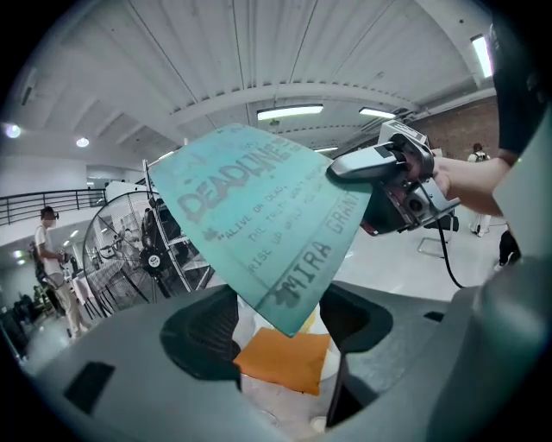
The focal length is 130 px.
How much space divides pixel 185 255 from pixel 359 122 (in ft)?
19.260

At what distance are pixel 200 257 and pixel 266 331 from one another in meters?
1.357

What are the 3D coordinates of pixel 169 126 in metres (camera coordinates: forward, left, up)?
(1.464, 1.710, 1.493)

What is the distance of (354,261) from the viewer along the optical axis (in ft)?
5.816

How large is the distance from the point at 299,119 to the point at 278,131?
0.746 meters

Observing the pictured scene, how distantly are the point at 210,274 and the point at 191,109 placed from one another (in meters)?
2.783

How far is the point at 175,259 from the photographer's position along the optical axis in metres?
1.286

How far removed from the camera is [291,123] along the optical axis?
3.014 meters

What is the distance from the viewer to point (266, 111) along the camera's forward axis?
1.815m

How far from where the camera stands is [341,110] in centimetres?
255.3

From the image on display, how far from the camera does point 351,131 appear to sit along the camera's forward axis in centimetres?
402.9

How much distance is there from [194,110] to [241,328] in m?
3.083

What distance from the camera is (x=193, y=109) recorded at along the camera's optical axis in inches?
58.25

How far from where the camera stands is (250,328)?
1154 millimetres

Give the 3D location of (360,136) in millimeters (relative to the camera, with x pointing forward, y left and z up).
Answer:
(4418, -3599, 3523)

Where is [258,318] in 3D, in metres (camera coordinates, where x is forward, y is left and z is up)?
(0.986, 0.159, -0.873)

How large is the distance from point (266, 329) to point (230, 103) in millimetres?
2832

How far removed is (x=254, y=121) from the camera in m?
2.592
